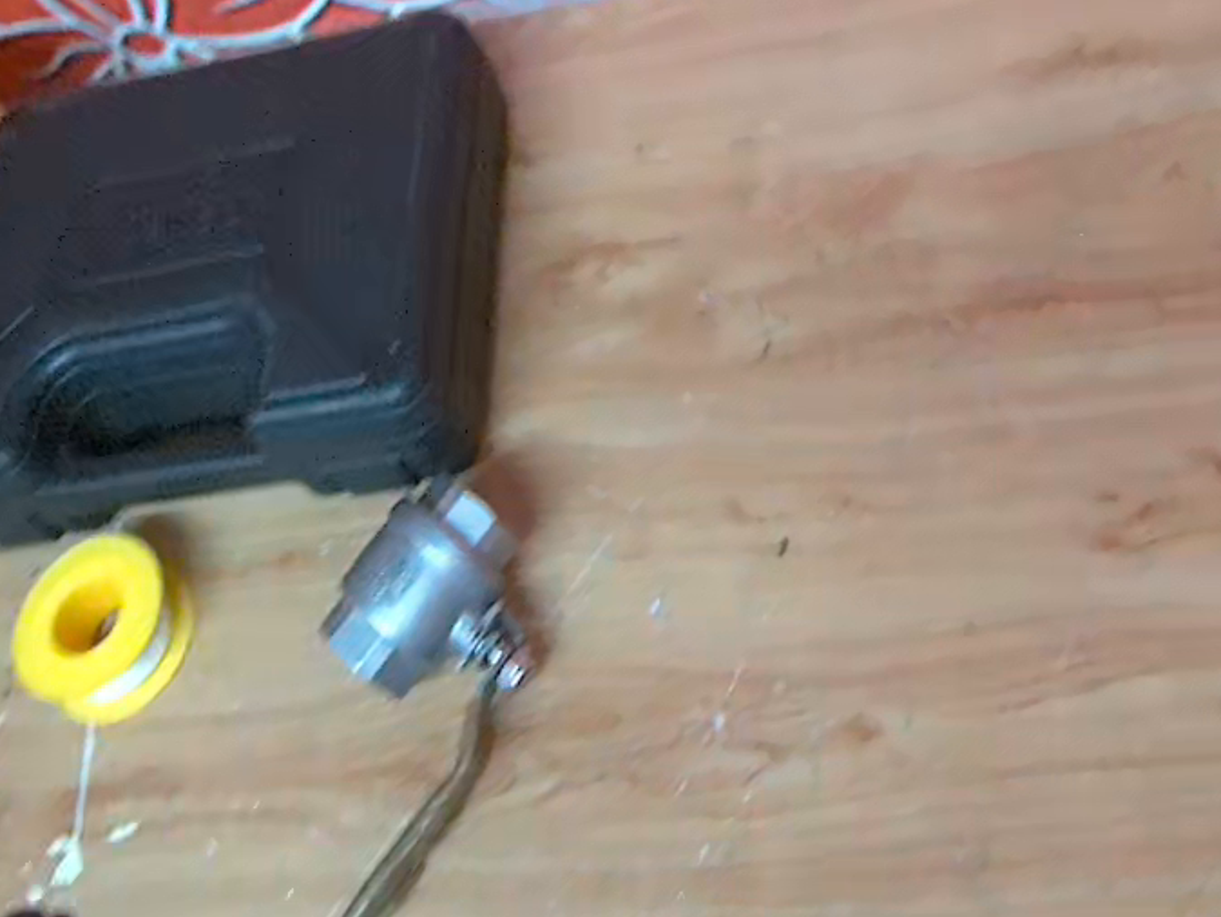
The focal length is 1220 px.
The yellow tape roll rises 3cm from the table.
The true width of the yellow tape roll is 6cm.
